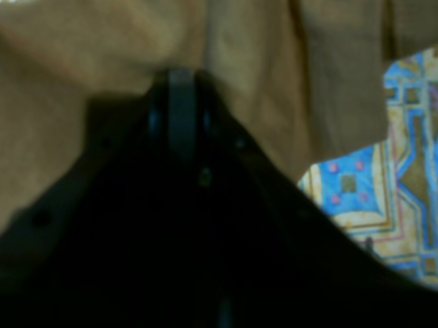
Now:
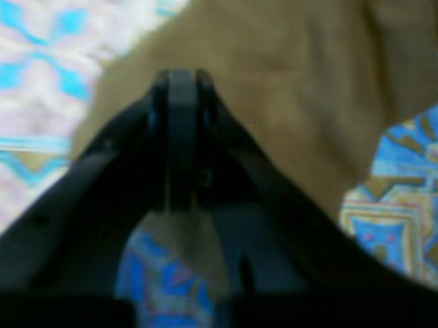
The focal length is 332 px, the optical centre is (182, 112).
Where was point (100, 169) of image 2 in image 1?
on the gripper
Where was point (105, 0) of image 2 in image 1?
out of view
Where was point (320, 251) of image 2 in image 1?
on the gripper
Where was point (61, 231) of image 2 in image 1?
on the gripper
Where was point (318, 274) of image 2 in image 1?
on the gripper
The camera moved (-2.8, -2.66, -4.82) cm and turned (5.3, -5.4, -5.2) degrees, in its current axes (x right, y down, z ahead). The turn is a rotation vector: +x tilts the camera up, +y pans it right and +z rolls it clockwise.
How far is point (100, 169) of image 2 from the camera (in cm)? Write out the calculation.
Same point in image 1: it moves with the camera, so can't triangulate
Depth by eye ≈ 7.7 cm
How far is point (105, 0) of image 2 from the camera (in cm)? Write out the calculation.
Same point in image 1: out of view, so can't triangulate
Depth by eye ≈ 18.2 cm
